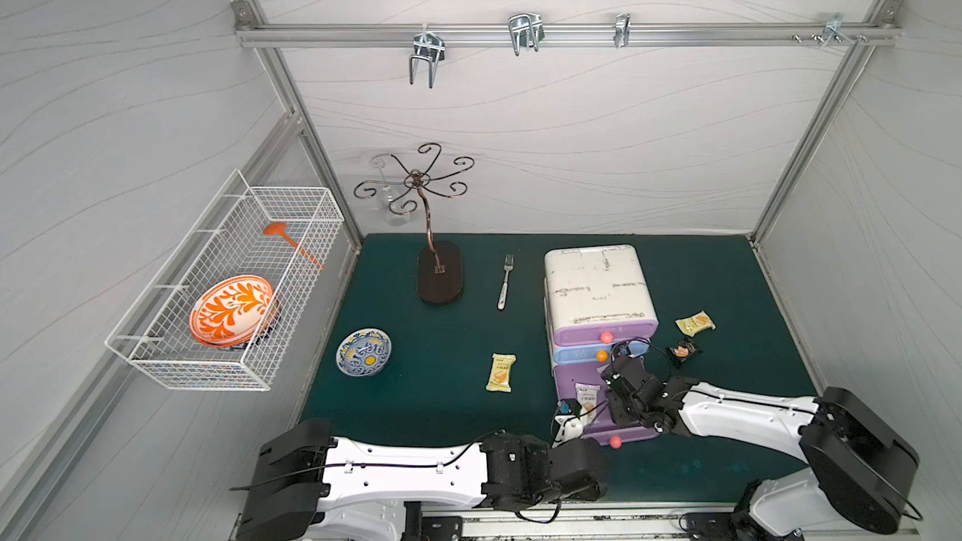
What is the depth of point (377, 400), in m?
0.91
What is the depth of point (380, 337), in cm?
96.8
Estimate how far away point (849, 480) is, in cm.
43.3
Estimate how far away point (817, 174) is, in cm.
102.6
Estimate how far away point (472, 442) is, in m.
0.51
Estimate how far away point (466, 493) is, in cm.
48.4
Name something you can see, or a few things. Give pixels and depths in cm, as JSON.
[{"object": "black cookie packet one", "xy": [677, 355], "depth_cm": 98.4}, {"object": "gold cookie packet one", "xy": [500, 370], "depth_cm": 94.8}, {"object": "gold cookie packet two", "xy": [691, 326], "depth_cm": 103.1}, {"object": "silver fork", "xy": [508, 264], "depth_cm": 116.2}, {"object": "black metal mug tree", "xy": [439, 269], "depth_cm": 112.9}]
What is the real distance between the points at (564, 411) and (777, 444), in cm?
30.3
